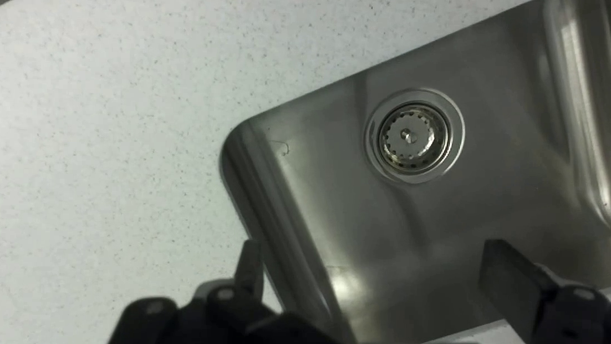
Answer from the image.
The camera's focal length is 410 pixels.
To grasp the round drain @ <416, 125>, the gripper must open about 4.6 in.
